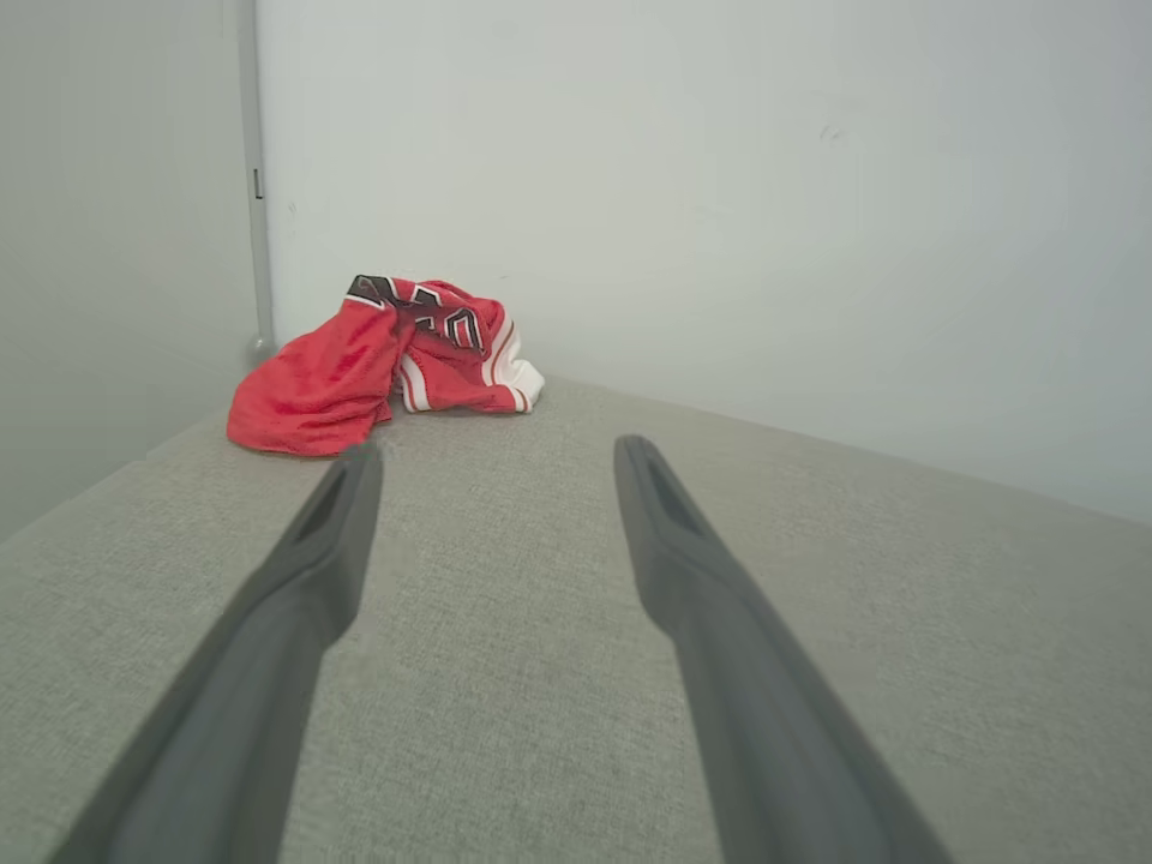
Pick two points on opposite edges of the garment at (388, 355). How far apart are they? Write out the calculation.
True size: about 22.5 cm
Edges: (237, 388), (515, 328)
Size in the image = sqrt((515 - 237)^2 + (388 - 328)^2) = 284 px
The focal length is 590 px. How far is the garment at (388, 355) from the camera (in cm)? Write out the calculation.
Depth = focal length * true size / size in the image = 590 * 22.5 / 284 = 46.7 cm
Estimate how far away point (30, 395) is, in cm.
53.6
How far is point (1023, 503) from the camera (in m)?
0.449
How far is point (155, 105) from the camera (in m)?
0.584
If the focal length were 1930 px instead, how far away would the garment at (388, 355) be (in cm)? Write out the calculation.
Depth = focal length * true size / size in the image = 1930 * 22.5 / 284 = 152.9 cm
